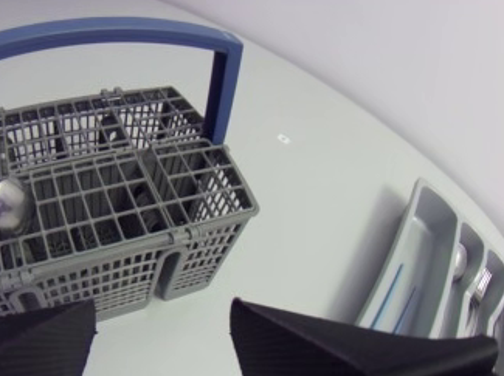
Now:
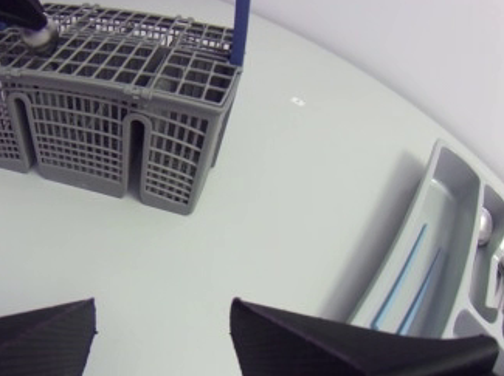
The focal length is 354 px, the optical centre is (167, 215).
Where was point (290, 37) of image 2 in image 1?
[275, 62]
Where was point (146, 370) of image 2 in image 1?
out of view
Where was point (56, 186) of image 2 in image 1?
hidden
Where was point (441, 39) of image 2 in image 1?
[426, 68]
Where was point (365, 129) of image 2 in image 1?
[348, 164]
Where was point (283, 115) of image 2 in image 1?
[269, 155]
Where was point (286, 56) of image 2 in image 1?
[271, 85]
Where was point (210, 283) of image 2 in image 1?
[203, 337]
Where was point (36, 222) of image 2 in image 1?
hidden
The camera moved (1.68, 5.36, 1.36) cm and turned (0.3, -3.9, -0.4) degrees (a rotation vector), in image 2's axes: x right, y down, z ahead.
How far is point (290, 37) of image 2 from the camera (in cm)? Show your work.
In image 1: (275, 62)
Lens distortion: too large to triangulate
Estimated depth ≈ 61.4 cm
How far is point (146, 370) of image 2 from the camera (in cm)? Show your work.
In image 1: out of view, so can't triangulate
Estimated depth ≈ 22.8 cm
